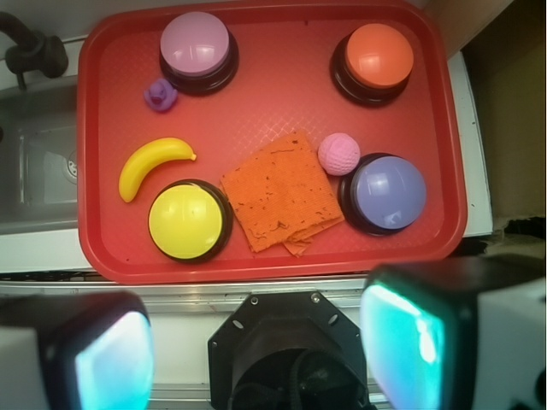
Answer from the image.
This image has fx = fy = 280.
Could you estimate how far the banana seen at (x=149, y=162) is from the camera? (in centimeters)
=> 28.1 cm
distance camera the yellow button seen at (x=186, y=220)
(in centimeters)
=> 26.3 cm
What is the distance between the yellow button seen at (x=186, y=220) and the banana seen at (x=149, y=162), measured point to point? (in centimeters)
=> 7.4 cm
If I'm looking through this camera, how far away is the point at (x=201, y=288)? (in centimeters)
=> 28.6 cm
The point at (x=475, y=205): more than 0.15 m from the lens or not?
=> yes
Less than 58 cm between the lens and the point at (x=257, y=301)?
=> yes
